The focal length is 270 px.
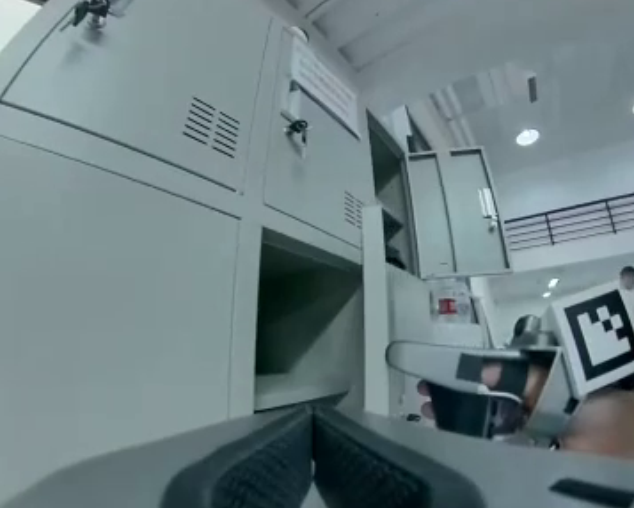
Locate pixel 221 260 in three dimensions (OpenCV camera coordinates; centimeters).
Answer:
(-9.9, 0.6, 26.8)

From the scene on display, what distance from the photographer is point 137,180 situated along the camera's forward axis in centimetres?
21.6

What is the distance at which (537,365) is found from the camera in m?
0.145

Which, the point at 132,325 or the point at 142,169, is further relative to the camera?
the point at 142,169

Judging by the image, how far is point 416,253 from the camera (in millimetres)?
759

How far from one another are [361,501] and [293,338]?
0.555 meters

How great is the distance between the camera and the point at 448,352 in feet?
0.599

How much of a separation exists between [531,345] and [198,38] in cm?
49.4

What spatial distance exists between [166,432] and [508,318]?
6.393m

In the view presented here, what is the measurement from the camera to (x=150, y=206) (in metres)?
0.221

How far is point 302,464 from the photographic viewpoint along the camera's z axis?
86 millimetres

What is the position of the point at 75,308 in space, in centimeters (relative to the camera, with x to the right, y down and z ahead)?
(-18.2, 3.8, 15.7)

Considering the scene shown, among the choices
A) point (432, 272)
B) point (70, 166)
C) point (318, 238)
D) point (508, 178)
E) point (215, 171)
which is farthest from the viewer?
point (508, 178)

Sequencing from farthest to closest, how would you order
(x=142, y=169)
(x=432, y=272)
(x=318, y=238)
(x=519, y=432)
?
(x=432, y=272) > (x=318, y=238) > (x=142, y=169) > (x=519, y=432)

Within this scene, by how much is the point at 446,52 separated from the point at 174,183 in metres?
1.679

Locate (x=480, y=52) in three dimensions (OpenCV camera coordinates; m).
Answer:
(0.880, -1.095, 1.149)

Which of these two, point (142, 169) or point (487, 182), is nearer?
point (142, 169)

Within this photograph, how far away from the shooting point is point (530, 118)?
3.902m

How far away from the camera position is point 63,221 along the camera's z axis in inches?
6.33

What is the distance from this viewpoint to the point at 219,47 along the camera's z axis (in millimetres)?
323

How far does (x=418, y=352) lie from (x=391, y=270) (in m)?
0.373

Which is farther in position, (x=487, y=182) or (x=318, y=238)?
(x=487, y=182)

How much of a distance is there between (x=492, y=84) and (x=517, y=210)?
2.593m
